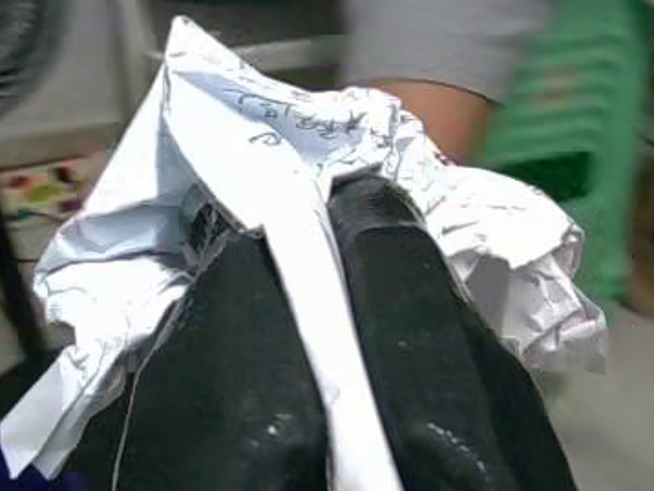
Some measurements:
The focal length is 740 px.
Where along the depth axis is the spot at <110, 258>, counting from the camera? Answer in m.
0.103 m
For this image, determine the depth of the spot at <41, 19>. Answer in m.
0.558 m
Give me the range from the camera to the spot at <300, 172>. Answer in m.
0.083 m
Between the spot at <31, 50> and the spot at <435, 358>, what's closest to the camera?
the spot at <435, 358>
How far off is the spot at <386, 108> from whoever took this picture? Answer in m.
0.108 m
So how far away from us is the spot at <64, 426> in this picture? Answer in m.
0.094 m
